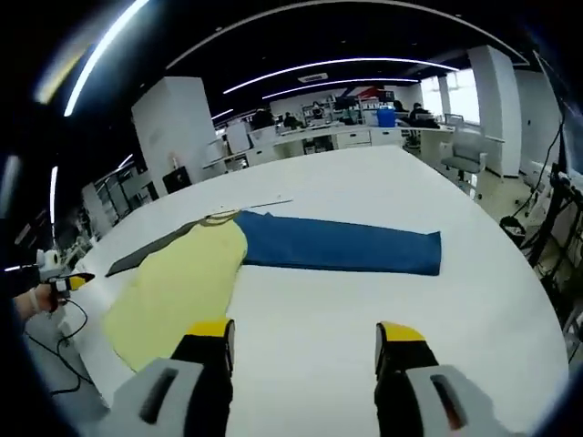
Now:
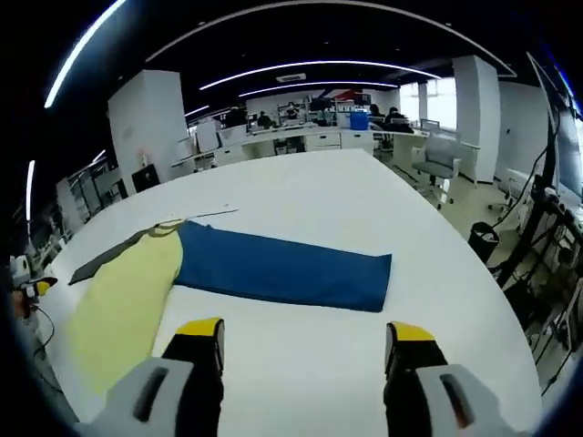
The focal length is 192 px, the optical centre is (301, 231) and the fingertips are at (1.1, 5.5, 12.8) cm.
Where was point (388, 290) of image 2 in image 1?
[442, 259]
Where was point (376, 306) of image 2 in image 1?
[434, 270]
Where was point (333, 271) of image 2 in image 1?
[392, 245]
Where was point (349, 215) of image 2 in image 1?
[396, 201]
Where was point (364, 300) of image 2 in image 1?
[423, 266]
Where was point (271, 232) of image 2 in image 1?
[329, 217]
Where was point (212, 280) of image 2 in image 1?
[283, 258]
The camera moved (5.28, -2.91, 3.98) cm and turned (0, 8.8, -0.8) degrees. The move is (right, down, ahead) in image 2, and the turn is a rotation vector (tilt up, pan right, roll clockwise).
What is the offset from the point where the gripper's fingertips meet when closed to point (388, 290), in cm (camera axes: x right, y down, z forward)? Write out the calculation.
In image 1: (442, 259)
Lens distortion: large, but it has little effect on this depth
Corrected for the turn = (442, 259) rotated by (0, -8.8, 0.8) degrees = (401, 258)
Disparity in y = 258 − 290 = -32 px
Pixels from centre = 258 − 231 = 27 px
Depth = (focal length × move down − pixels from centre × move ahead) / disparity = (192 × (-2.91) − 27 × 3.98) / (-32) = (-558.72 − 107.46) / (-32) = -666.18 / (-32) = 20.8 cm
Right of the camera ≈ 10.5 cm
Down from the camera ≈ 7.2 cm
From the fingertips = (right, down, depth) − fingertips = (10.5, 7.2, 20.8) − (1.1, 5.5, 12.8) = (9.4, 1.7, 8.0) cm
If I closed now, would that point be between the fingertips? no
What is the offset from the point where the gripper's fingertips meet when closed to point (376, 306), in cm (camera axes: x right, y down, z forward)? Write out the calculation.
In image 1: (434, 270)
Lens distortion: large, but it has little effect on this depth
Corrected for the turn = (434, 270) rotated by (0, -8.8, 0.8) degrees = (394, 268)
Disparity in y = 268 − 306 = -38 px
Pixels from centre = 268 − 231 = 37 px
Depth = (focal length × move down − pixels from centre × move ahead) / disparity = (192 × (-2.91) − 37 × 3.98) / (-38) = (-558.72 − 147.26) / (-38) = -705.98 / (-38) = 18.6 cm
Right of the camera ≈ 8.2 cm
Down from the camera ≈ 8.2 cm
From the fingertips = (right, down, depth) − fingertips = (8.2, 8.2, 18.6) − (1.1, 5.5, 12.8) = (7.1, 2.7, 5.8) cm
If I closed now, would that point be between the fingertips? no
